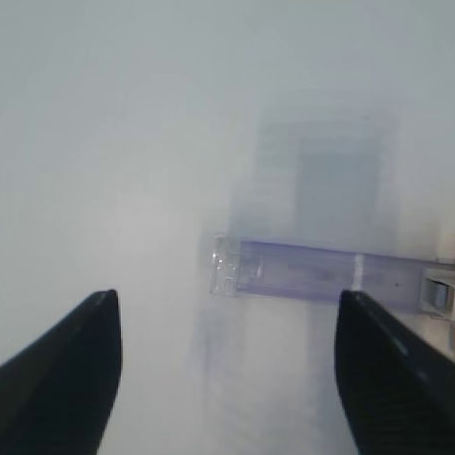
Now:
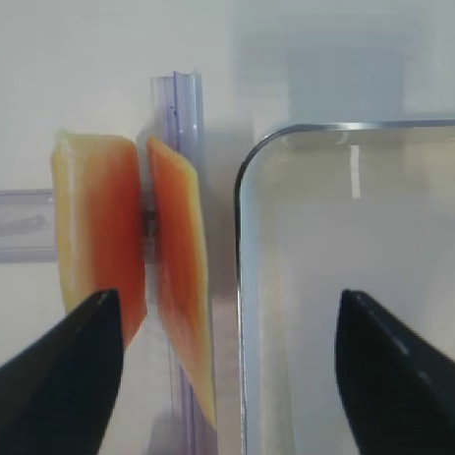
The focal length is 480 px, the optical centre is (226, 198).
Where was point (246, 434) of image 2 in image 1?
out of view
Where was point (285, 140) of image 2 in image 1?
out of view
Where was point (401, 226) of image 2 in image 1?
out of view
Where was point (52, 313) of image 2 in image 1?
hidden
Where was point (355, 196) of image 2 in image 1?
out of view
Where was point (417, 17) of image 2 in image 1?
out of view
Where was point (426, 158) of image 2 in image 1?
out of view
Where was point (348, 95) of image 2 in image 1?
out of view
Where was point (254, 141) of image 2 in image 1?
out of view
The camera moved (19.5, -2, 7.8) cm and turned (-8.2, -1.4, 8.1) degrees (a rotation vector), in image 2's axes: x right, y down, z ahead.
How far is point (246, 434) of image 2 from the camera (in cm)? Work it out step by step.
Match in image 1: out of view, so can't triangulate
Estimated depth: about 24.8 cm
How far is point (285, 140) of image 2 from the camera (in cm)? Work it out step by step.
Match in image 1: out of view, so can't triangulate
Estimated depth: about 22.3 cm
